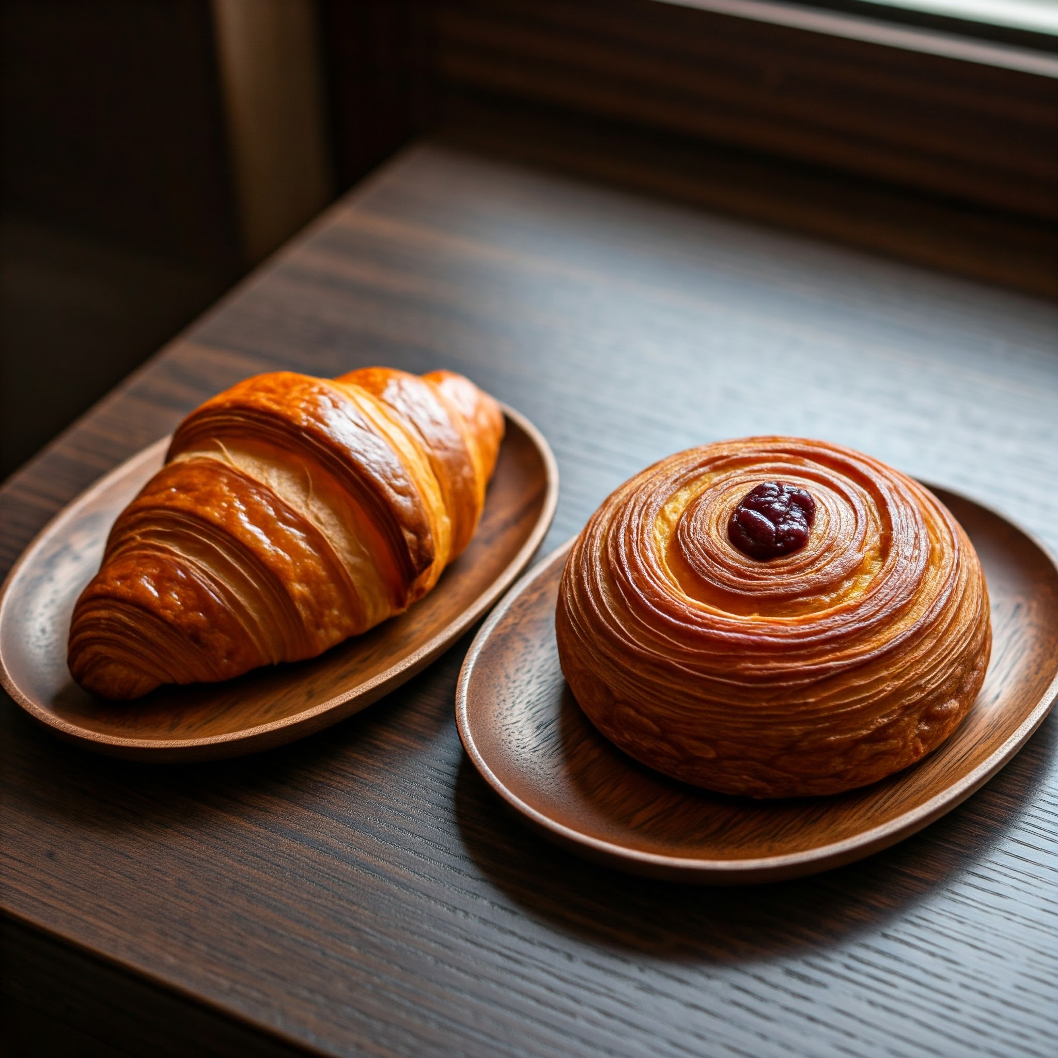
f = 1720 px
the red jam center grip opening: 24 mm
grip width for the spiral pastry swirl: 108 mm
